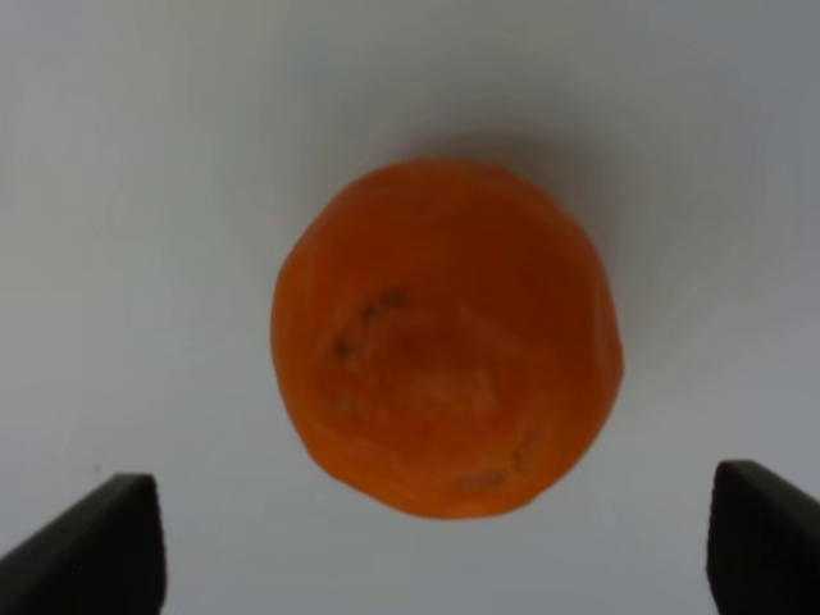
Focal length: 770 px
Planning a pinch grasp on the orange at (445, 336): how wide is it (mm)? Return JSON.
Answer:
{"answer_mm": 71}
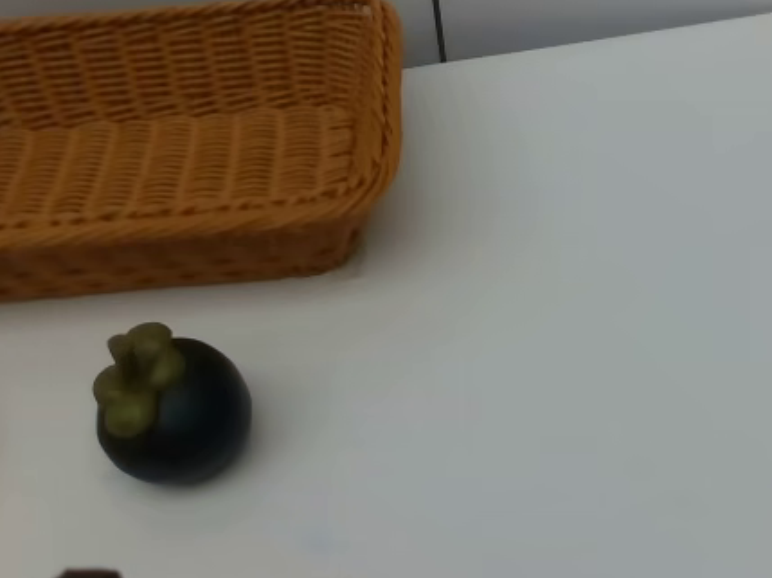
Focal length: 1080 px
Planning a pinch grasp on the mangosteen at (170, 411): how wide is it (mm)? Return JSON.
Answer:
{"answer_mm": 66}
